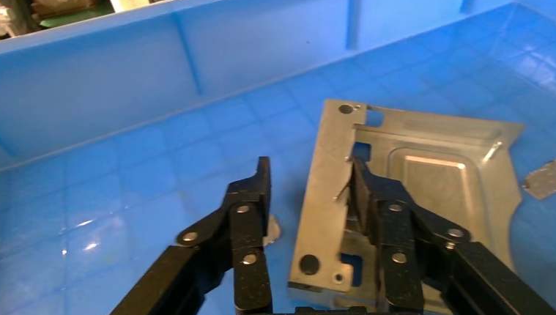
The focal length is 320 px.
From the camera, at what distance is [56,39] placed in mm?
158

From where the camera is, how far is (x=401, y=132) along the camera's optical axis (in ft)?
0.571

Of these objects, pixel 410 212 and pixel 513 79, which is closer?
pixel 410 212

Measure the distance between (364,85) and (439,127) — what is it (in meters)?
0.063

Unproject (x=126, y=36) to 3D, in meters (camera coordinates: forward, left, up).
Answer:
(0.168, 0.079, 0.063)

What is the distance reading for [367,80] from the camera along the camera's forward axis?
217 millimetres

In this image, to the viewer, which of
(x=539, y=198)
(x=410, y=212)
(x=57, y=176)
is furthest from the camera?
(x=57, y=176)

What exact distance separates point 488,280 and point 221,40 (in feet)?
0.566

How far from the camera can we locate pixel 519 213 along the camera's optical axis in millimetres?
147

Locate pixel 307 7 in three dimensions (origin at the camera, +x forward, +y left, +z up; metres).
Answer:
(0.196, -0.018, 0.092)

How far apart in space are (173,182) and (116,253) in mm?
44

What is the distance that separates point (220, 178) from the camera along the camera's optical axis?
0.574 feet

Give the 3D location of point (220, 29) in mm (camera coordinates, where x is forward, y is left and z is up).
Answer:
(184, 33, 73)

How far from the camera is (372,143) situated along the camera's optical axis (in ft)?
0.574

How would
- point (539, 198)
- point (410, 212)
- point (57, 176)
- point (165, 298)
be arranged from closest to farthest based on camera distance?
1. point (165, 298)
2. point (410, 212)
3. point (539, 198)
4. point (57, 176)

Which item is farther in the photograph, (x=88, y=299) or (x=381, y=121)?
(x=381, y=121)

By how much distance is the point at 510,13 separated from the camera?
258 mm

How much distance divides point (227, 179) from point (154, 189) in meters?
0.040

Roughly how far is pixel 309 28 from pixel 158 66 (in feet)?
0.317

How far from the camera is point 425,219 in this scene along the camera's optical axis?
0.108 meters

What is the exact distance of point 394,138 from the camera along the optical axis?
0.575 ft

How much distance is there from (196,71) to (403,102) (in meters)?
0.131
